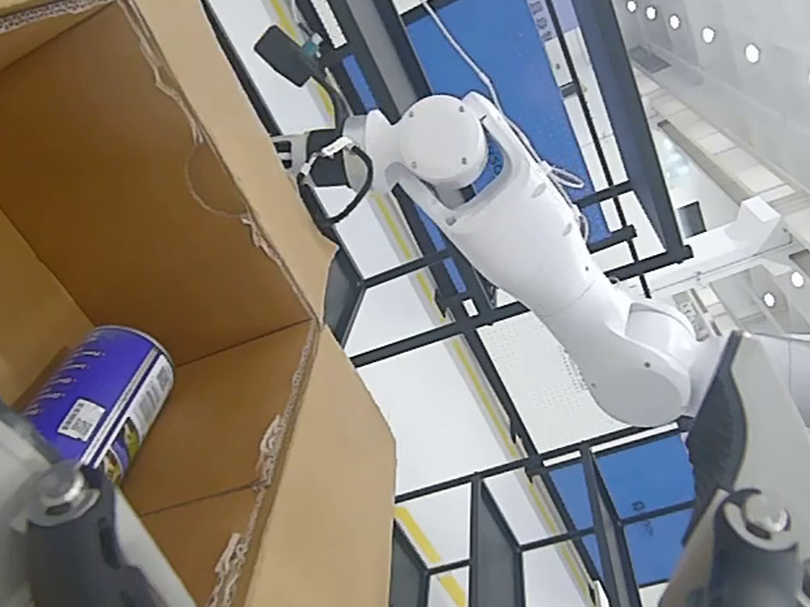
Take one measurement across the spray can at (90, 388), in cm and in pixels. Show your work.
Actual span ≈ 6.3 cm
Opposite edges: (53, 367), (151, 422)
Span in pixels = √((151 − 53)² + (422 − 367)²) = 112 px
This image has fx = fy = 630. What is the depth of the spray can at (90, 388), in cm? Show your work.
Depth = focal length × actual span ÷ span in pixels = 630 × 6.3 ÷ 112 = 35.4 cm
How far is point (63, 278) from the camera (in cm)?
41.4
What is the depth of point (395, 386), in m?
2.747
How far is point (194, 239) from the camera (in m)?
0.395
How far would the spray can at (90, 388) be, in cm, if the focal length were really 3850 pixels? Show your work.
Depth = focal length × actual span ÷ span in pixels = 3850 × 6.3 ÷ 112 = 216.6 cm
